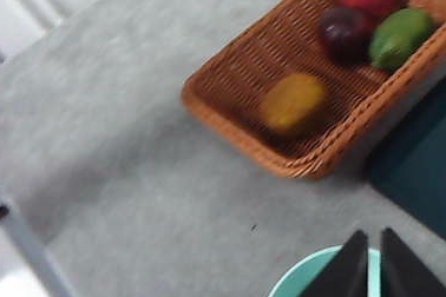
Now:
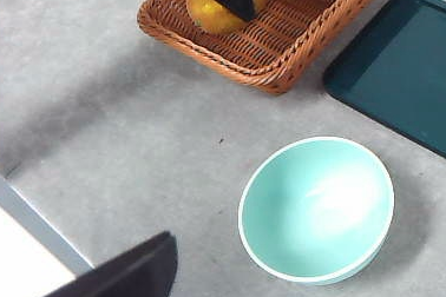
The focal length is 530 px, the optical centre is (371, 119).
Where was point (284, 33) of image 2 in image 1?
[327, 113]
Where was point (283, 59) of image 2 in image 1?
[321, 151]
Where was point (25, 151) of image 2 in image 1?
[64, 221]
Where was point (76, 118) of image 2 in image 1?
[116, 190]
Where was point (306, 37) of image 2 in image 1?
[346, 126]
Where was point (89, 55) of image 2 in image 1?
[136, 122]
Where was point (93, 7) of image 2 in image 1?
[146, 71]
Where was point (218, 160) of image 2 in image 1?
[249, 250]
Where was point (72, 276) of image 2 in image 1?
out of view
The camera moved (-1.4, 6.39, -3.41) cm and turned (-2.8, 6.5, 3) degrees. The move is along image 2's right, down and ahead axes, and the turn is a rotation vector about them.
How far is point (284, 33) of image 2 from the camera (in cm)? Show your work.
In image 1: (327, 113)
Lens distortion: small
With the camera's turn undone = (327, 113) rotated by (2.8, -6.5, -3) degrees = (265, 91)
Disparity in y = 91 - 33 = 58 px
Pixels from centre = 91 - 119 = -28 px
Depth = (focal length * move down - pixels from centre * move ahead) / disparity = (530 * 6.39 - (-28) * (-3.41)) / 58 = (3386.7 - 95.48) / 58 = 3291.22 / 58 = 56.7 cm
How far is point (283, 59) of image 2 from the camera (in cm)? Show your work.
In image 1: (321, 151)
Lens distortion: small
With the camera's turn undone = (321, 151) rotated by (2.8, -6.5, -3) degrees = (261, 130)
Disparity in y = 130 - 59 = 71 px
Pixels from centre = 130 - 119 = 11 px
Depth = (focal length * move down - pixels from centre * move ahead) / disparity = (530 * 6.39 - 11 * (-3.41)) / 71 = (3386.7 - (-37.51)) / 71 = 3424.21 / 71 = 48.2 cm
